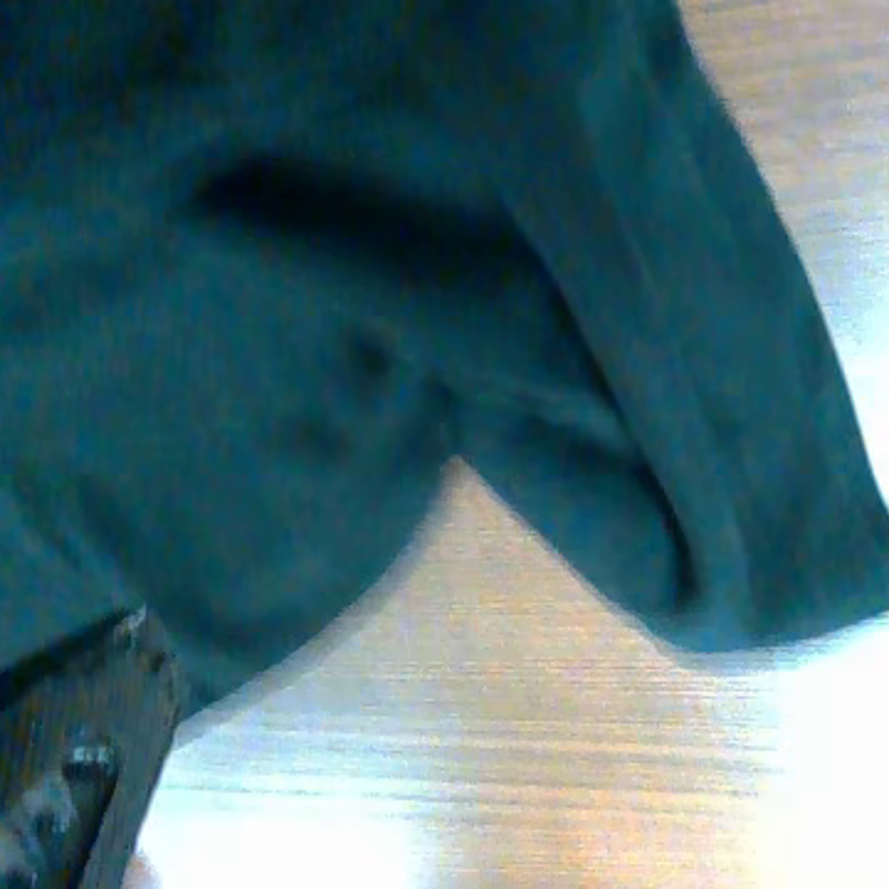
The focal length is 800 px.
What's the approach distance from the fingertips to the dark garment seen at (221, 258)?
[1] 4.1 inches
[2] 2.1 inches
1
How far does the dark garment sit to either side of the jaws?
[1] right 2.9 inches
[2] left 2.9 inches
2
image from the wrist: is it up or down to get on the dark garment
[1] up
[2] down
1
